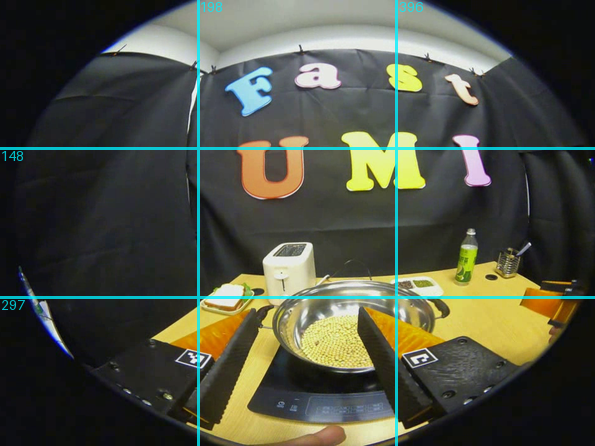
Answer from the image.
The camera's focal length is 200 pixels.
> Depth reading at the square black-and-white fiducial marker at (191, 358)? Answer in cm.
The depth is 5.9 cm.
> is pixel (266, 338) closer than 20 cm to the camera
No.
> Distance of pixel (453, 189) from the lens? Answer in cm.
About 63.8 cm from the camera.
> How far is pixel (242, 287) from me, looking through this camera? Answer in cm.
55.7 cm.
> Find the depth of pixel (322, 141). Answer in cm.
Roughly 75.5 cm from the viewpoint.
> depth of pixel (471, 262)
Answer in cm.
It's roughly 39.9 cm from the lens.
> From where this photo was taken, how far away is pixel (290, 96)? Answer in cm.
Around 74.2 cm.
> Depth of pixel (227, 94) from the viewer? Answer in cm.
About 76.9 cm from the camera.
